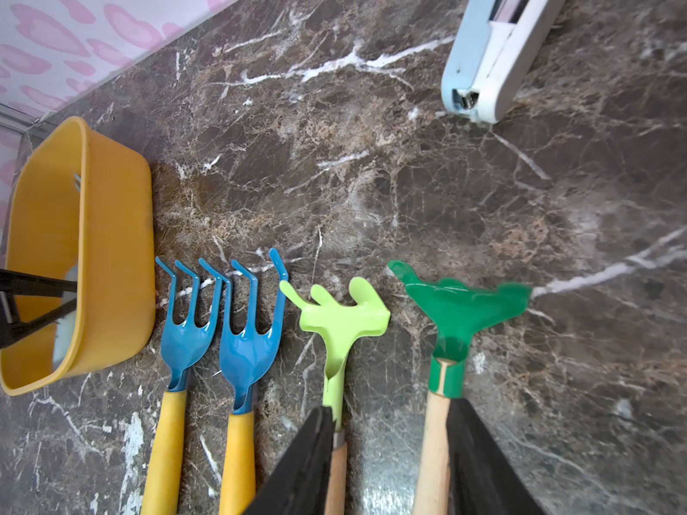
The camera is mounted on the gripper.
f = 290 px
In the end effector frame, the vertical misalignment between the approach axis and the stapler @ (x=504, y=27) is 124 millimetres up.
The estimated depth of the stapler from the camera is 161 millimetres.
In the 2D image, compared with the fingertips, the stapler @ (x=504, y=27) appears higher.
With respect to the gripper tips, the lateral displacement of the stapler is 62 millimetres to the right.
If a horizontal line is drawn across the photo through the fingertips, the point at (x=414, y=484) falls below it.
